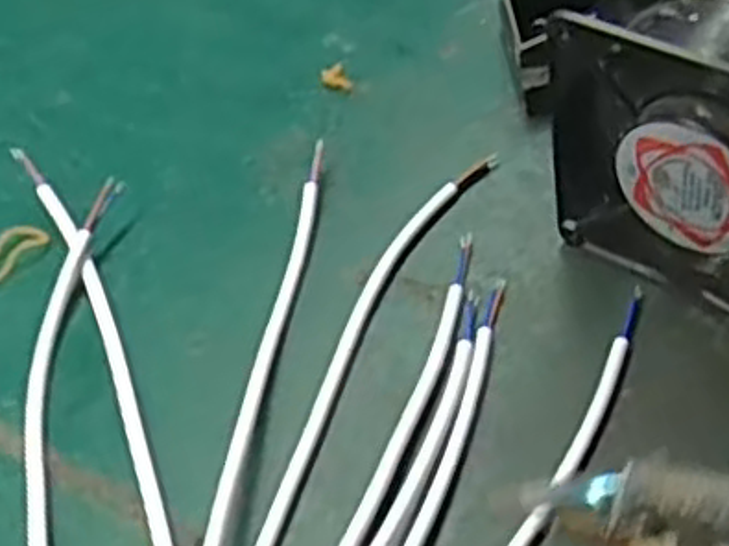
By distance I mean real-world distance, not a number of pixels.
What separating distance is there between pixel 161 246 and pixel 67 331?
5.9 cm

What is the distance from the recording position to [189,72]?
579 mm

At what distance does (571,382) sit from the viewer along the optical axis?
406 mm

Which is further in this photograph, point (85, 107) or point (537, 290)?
point (85, 107)

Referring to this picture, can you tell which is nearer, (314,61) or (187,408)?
(187,408)

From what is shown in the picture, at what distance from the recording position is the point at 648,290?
0.428 metres

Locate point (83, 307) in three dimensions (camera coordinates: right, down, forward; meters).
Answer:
(-0.120, 0.015, 0.473)

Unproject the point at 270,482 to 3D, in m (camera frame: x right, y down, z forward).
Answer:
(-0.034, 0.078, 0.397)

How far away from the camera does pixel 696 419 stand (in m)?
0.384

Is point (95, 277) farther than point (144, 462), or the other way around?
point (95, 277)

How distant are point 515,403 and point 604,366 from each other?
0.127ft

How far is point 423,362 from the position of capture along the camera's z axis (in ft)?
1.378

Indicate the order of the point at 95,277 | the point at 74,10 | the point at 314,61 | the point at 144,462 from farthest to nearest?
1. the point at 74,10
2. the point at 314,61
3. the point at 95,277
4. the point at 144,462

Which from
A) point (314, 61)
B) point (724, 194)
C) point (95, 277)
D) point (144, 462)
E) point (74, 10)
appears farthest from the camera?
point (74, 10)

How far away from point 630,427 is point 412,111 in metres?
0.214

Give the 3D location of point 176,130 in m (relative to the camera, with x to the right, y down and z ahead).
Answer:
(-0.094, -0.072, 0.550)

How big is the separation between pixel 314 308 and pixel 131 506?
0.108 metres

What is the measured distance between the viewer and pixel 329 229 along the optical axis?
48.1 cm

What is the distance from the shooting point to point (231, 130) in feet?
1.779

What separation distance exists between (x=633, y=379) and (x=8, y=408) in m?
0.254

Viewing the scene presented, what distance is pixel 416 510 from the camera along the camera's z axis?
0.375m

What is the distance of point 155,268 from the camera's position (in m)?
0.489

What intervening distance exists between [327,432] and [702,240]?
0.163 m
